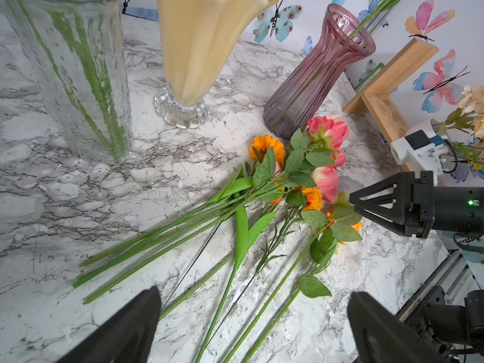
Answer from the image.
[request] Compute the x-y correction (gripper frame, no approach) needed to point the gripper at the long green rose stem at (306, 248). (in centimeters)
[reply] You'd move 9.6 cm right and 17.5 cm down.
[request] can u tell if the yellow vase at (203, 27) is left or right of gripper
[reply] Left, I think.
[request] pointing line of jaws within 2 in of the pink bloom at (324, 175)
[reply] No
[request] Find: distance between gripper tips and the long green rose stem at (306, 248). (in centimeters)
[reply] I'd put it at 29.5 cm.
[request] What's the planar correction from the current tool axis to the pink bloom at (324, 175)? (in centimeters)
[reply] Move 12.8 cm right and 6.4 cm down.
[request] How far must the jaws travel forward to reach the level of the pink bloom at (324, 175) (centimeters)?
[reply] 27.2 cm.
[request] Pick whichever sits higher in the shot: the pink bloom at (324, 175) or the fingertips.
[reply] In the shot, the pink bloom at (324, 175) appears higher than the fingertips.
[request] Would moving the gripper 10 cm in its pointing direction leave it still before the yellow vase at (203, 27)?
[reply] Yes
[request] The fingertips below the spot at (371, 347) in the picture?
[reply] No.
